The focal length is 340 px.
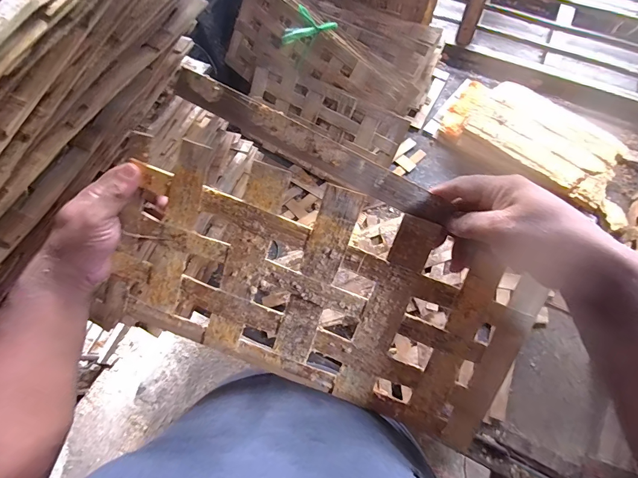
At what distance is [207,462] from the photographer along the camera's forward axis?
10.27 inches

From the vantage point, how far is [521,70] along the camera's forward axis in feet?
3.596

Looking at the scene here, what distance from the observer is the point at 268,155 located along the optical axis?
1.001 metres

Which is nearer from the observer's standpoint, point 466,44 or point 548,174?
point 548,174

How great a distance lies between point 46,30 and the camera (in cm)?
32.6

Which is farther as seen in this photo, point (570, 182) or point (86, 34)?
point (570, 182)

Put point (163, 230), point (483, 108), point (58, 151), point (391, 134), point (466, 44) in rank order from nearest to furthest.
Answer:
1. point (163, 230)
2. point (58, 151)
3. point (391, 134)
4. point (483, 108)
5. point (466, 44)

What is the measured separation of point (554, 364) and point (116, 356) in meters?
1.671

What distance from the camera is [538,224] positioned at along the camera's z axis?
0.262 metres

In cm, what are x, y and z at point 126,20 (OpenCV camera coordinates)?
(-23.5, -26.7, 41.4)

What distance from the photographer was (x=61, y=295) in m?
0.335

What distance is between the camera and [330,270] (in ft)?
1.195

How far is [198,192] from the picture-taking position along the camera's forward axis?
13.96 inches

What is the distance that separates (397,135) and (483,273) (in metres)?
0.566

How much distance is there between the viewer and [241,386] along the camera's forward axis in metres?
0.394

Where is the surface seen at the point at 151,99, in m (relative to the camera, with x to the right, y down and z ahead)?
(-0.259, -0.216, 0.523)

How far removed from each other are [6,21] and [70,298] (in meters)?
0.261

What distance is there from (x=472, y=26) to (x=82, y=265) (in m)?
1.188

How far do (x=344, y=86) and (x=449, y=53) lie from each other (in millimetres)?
467

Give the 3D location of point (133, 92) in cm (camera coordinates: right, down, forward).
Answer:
(-25.2, -20.0, 46.0)

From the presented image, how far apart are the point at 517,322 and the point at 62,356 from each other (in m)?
0.469

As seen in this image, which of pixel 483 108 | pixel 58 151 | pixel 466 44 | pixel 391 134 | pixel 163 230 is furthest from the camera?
pixel 466 44

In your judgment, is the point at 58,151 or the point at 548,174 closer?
the point at 58,151
